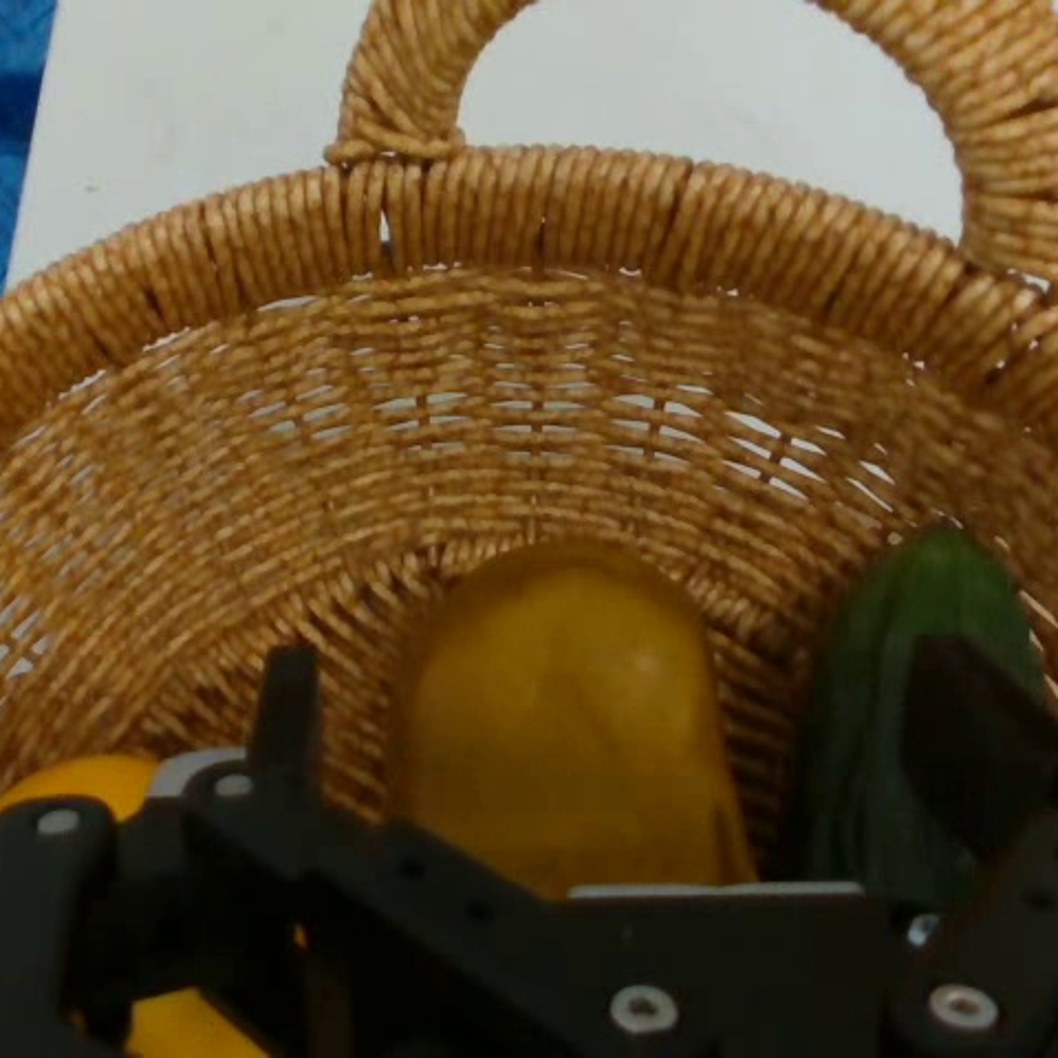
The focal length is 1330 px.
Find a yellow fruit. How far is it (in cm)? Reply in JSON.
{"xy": [558, 726], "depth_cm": 19.2}
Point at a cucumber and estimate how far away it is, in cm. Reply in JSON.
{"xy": [862, 827], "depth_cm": 19.1}
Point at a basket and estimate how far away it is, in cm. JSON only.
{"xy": [241, 430], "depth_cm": 24.6}
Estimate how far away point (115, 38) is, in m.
0.356
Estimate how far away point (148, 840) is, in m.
0.137
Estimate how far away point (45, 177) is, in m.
0.344
